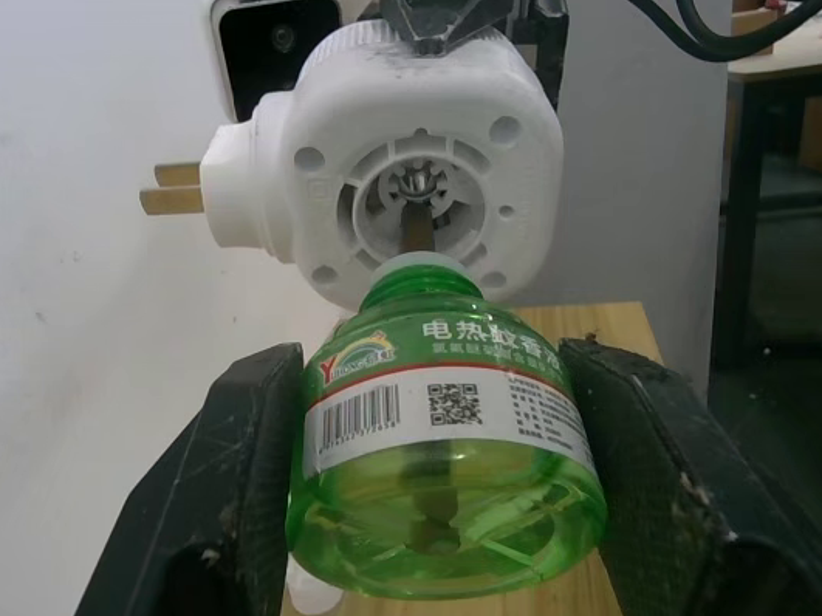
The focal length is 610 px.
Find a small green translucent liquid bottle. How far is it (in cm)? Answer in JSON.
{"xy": [446, 483], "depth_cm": 6.8}
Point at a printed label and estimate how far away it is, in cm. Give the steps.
Location: (432, 401)
Opposite edges: (306, 422), (580, 417)
Apparent size = √((580 - 306)² + (422 - 417)²) = 274 px
Real size ≈ 3.5 cm
Depth = focal length · real size / apparent size = 610 · 3.5 / 274 = 7.8 cm
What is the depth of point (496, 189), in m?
0.116
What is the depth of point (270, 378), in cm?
7.9
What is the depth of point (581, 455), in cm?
7.3
